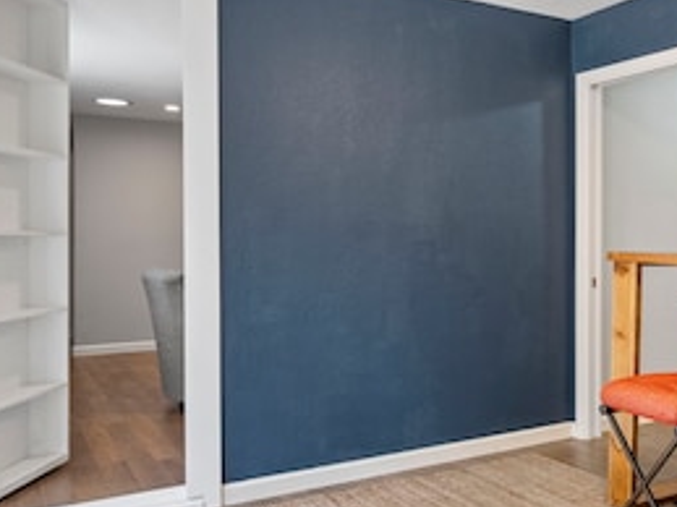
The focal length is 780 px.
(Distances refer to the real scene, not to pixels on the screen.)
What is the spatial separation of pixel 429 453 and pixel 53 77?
2527mm

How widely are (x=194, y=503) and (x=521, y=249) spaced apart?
1985 mm

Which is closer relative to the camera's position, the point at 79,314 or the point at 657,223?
the point at 657,223

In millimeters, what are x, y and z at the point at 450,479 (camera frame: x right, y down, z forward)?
(530, 1036, 3551)

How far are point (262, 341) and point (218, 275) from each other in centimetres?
35

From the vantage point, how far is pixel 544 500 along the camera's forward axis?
3181 millimetres

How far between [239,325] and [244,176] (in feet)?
2.10

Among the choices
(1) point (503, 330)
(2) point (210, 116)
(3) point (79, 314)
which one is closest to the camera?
(2) point (210, 116)

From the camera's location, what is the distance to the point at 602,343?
13.7 feet

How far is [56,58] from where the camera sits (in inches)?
161

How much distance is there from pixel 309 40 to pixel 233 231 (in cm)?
93

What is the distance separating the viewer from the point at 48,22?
407cm

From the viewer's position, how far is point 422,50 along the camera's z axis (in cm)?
385

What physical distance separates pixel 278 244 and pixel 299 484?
1.07 metres

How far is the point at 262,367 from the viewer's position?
3.55 m

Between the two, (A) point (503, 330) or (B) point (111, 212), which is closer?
(A) point (503, 330)

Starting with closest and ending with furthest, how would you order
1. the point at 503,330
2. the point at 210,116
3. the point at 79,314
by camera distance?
the point at 210,116
the point at 503,330
the point at 79,314

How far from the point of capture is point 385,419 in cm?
376

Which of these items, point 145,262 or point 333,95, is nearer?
point 333,95

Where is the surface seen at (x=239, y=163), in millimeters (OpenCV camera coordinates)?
(-394, -390, 3509)

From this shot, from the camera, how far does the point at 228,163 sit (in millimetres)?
3493

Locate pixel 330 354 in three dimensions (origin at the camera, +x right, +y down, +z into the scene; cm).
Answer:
(-1, 46, 367)

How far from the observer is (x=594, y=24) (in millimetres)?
4042
